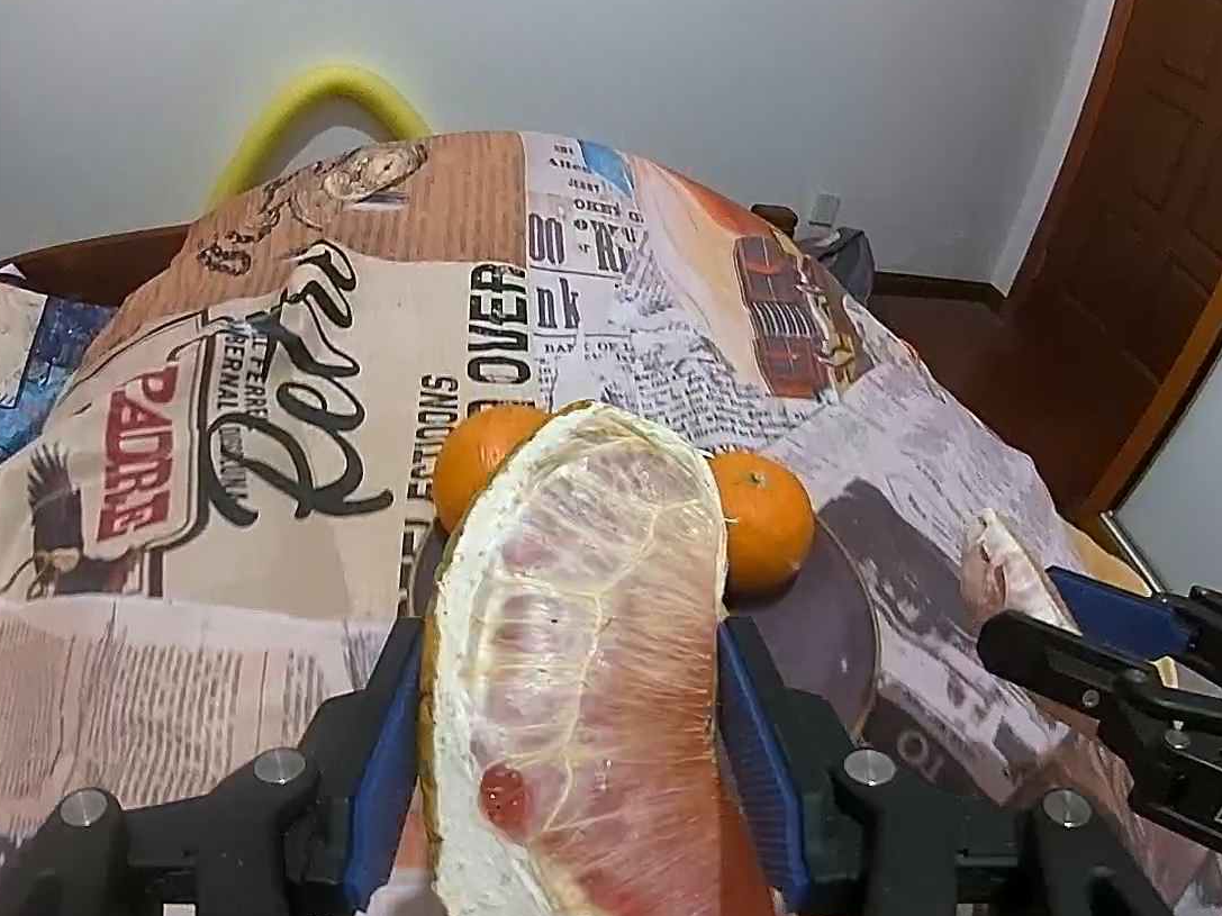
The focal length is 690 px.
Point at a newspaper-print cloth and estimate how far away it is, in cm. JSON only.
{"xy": [236, 452], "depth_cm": 32.1}
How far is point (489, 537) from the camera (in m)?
0.112
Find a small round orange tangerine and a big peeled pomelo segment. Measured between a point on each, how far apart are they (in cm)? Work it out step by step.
Small round orange tangerine: at (767, 502), depth: about 28.1 cm
Big peeled pomelo segment: at (598, 878), depth: about 8.7 cm
Gap in the image plane: about 8.6 cm
Depth gap = 28.1 - 8.7 = 19.4 cm
Straight-line distance = sqrt(gap in the image plane^2 + depth gap^2) = sqrt(8.6^2 + 19.4^2) = 21.2 cm
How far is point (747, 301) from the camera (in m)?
0.534
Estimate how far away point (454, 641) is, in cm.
10.2
